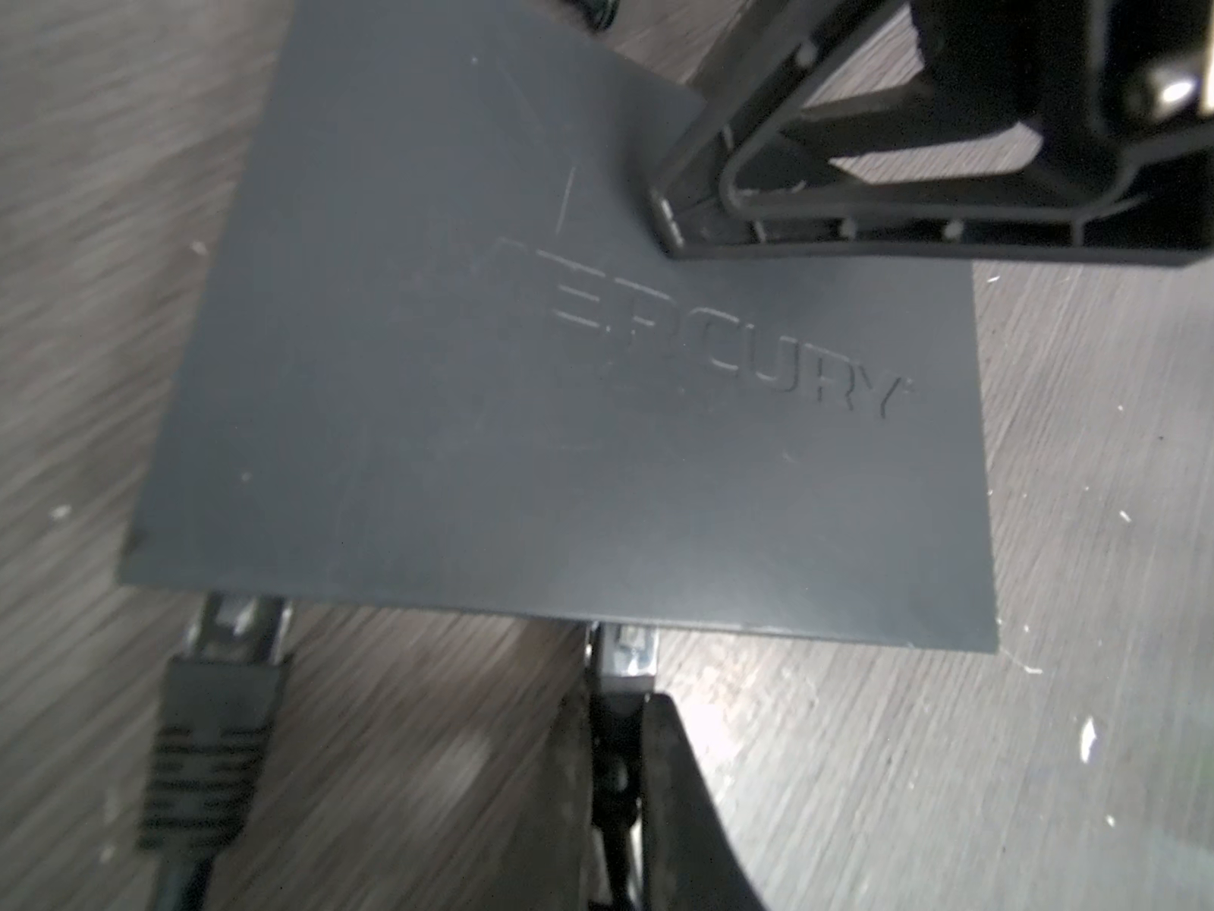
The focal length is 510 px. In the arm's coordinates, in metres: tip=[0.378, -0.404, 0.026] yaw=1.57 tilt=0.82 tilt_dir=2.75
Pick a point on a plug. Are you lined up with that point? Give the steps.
Plug: pixel (624, 648)
Where the gripper would land if lowered vertically: (605, 729)
Gap right in the image: about 0.000 m
Gap up in the image: about 0.014 m
Image right, in the arm's axes = (cos(yaw), sin(yaw)) = (cos(1.57), sin(1.57)) = (0.001, 1.000)
Image up, in the arm's axes = (-sin(yaw), cos(yaw)) = (-1.000, 0.001)
Move = gap right * image right + gap up * image up = 0.000 * (0.001, 1.000) + 0.014 * (-1.000, 0.001) = (-0.014, 0.000) m
Goal = tip + move = (0.378, -0.404) + (-0.014, 0.000) = (0.364, -0.404) m
Distance to move = sqrt((-0.014)^2 + 0.000^2) = 0.014 m
Lined up (within 0.02 m)? 0.014 < 0.02, so yes
